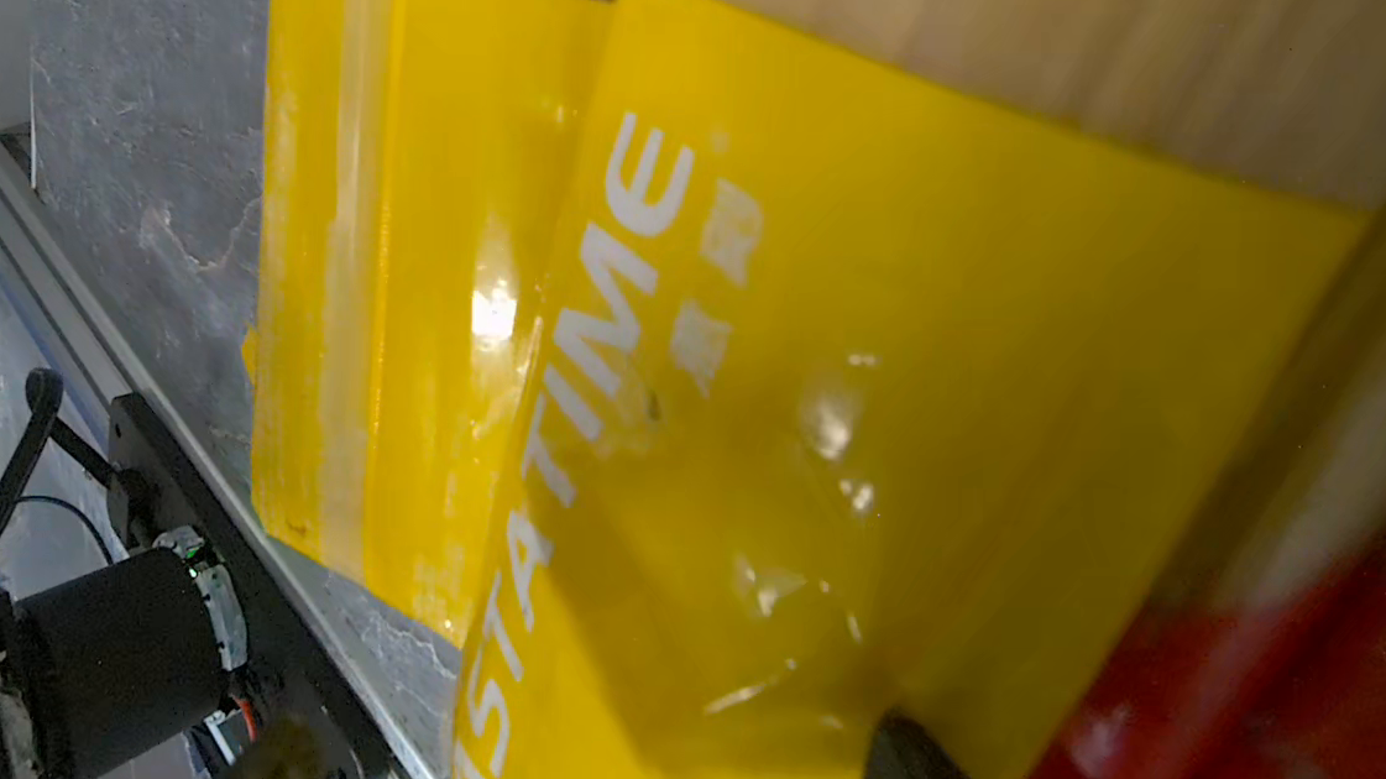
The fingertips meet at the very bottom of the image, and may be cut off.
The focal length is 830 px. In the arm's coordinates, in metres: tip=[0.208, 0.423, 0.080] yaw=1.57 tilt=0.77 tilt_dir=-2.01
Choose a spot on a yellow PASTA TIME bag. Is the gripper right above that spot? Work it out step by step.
Yellow PASTA TIME bag: at (744, 372)
Going straight down, the gripper lands at: (650, 720)
Error right in the picture ≈ 0.010 m
Error up in the picture ≈ 0.041 m
Picture right, in the arm's axes = (cos(yaw), sin(yaw)) = (cos(1.57), sin(1.57)) = (0.001, 1.000)
Picture up, in the arm's axes = (-sin(yaw), cos(yaw)) = (-1.000, 0.001)
Move = error right × picture right + error up × picture up = 0.010 × (0.001, 1.000) + 0.041 × (-1.000, 0.001) = (-0.041, 0.010) m
Target = tip + move = (0.208, 0.423) + (-0.041, 0.010) = (0.167, 0.433) m
Length of the move = √((-0.041)² + 0.010²) = 0.042 m
Lined up (within 0.02 m)? 0.042 ≥ 0.02, so no
